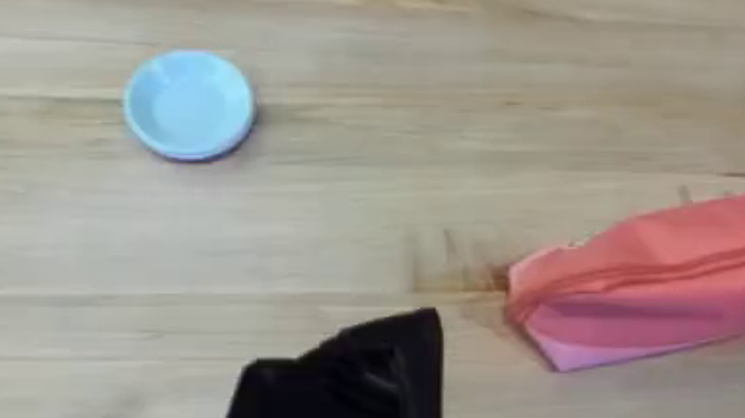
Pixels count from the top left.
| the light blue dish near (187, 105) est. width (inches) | 3.2 |
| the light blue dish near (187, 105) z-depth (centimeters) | 46.5 |
